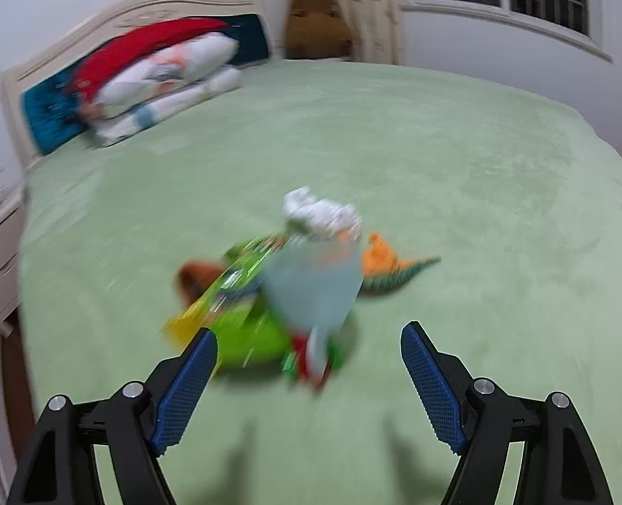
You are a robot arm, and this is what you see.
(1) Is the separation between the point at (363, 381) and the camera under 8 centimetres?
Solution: no
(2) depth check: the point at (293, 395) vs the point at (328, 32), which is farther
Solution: the point at (328, 32)
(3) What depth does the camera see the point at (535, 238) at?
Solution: 25.6 centimetres
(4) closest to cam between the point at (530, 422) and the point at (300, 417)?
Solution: the point at (530, 422)
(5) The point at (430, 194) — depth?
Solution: 33.8 centimetres
